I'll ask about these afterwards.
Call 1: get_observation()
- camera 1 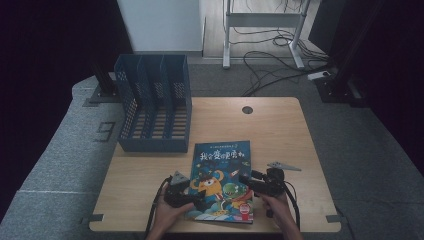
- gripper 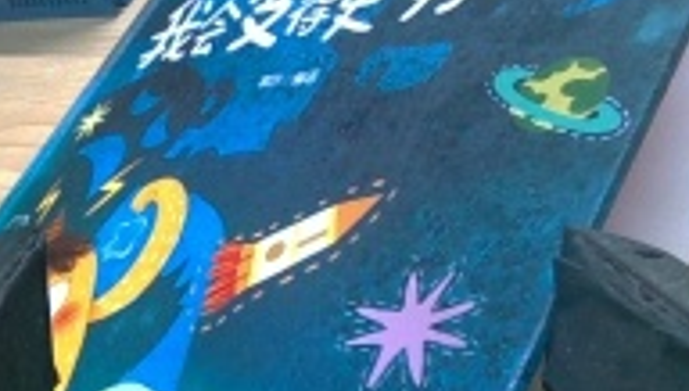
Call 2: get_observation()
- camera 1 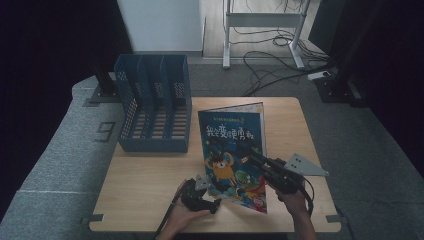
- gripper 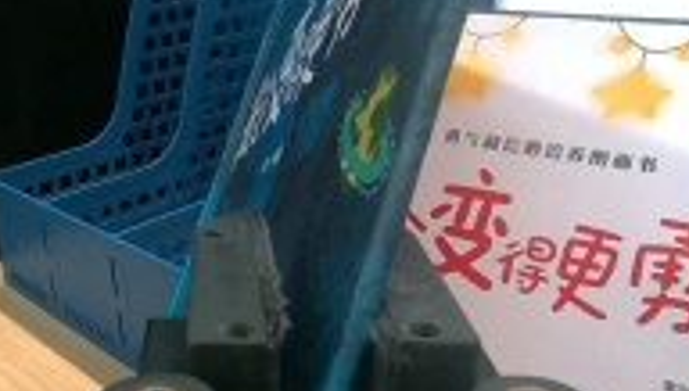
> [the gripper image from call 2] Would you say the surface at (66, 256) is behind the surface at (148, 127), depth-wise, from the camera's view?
No.
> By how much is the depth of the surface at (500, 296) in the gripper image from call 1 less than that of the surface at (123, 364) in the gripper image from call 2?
0.36 m.
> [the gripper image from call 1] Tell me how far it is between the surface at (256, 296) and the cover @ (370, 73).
0.06 m.
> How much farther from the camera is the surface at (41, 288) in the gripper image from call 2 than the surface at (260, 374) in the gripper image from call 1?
0.38 m.
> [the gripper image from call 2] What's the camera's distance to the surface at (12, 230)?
0.52 m.
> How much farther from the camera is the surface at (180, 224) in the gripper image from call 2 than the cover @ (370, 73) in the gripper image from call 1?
0.29 m.
